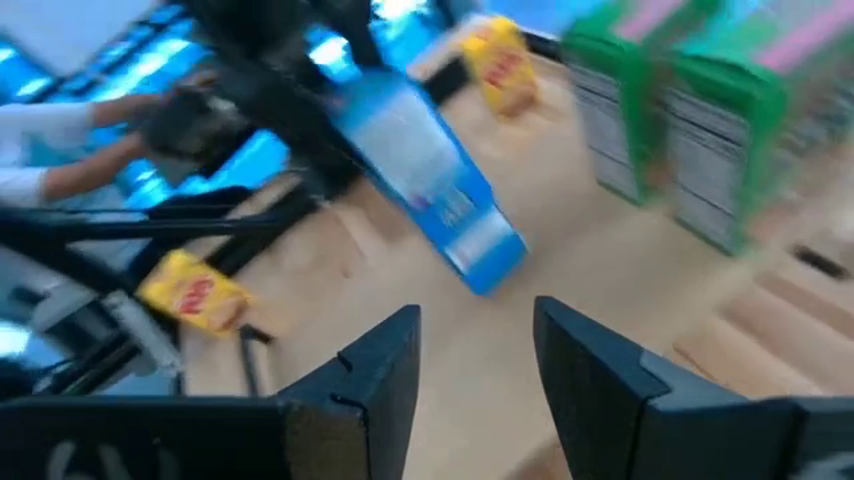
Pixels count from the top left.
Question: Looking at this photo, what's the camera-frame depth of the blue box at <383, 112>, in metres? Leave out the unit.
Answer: 0.20

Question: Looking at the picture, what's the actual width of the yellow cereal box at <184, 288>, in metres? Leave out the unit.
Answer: 0.08

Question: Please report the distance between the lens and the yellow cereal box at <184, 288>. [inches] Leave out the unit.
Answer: 23

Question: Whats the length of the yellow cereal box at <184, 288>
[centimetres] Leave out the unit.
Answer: 14

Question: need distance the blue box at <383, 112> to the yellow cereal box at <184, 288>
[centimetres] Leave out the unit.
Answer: 50

